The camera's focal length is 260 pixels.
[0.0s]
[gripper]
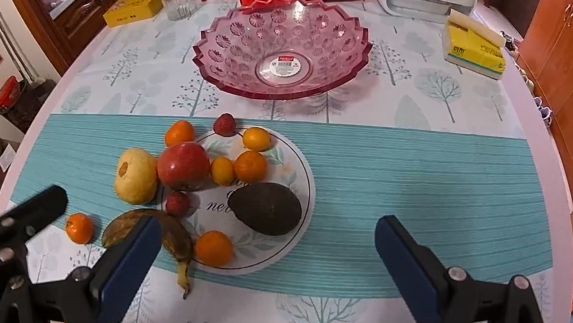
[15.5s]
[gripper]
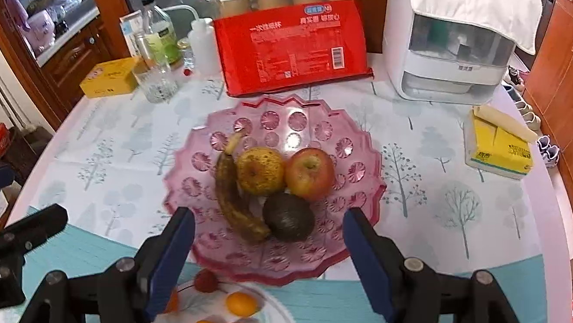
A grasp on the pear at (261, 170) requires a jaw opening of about 63 mm.
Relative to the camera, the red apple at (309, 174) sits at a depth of 311 mm.
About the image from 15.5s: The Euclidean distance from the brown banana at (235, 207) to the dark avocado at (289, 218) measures 73 mm.
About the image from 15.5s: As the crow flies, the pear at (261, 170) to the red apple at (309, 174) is 63 mm.
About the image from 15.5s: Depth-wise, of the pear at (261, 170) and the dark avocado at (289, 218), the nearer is the dark avocado.
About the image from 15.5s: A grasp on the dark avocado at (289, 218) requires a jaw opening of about 57 mm.
